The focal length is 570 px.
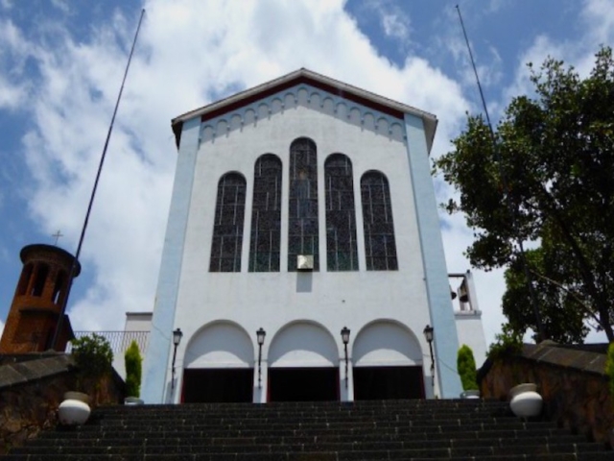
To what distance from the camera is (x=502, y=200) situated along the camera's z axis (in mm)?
16328

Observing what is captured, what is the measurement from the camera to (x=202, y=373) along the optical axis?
16.5 metres

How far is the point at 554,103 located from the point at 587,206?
114 inches

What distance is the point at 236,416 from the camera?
385 inches

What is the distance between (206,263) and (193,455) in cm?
957

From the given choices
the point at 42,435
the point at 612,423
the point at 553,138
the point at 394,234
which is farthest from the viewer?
the point at 394,234

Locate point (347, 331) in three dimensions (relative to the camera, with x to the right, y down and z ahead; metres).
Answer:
(1.09, 2.71, 15.27)

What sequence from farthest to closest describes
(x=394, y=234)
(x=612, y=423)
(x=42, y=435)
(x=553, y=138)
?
(x=394, y=234) > (x=553, y=138) > (x=42, y=435) > (x=612, y=423)

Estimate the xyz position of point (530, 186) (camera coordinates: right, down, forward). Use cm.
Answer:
(613, -120, 1568)

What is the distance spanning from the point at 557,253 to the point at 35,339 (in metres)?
25.1

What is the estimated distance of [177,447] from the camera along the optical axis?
8.13 meters

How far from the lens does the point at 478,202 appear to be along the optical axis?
54.2 feet

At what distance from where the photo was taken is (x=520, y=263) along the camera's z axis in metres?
18.1

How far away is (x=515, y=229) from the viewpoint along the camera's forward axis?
1271cm

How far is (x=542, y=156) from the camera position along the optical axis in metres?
15.1

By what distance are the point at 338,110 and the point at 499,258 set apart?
7.66 metres

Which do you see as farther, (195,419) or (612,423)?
(195,419)

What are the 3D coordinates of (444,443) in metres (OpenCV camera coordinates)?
(1.94, 2.99, 8.02)

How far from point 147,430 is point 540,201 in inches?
471

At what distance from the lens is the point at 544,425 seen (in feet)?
28.5

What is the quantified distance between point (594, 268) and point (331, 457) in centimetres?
1410

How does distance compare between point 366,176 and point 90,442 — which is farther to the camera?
point 366,176

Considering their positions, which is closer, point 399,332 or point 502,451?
point 502,451
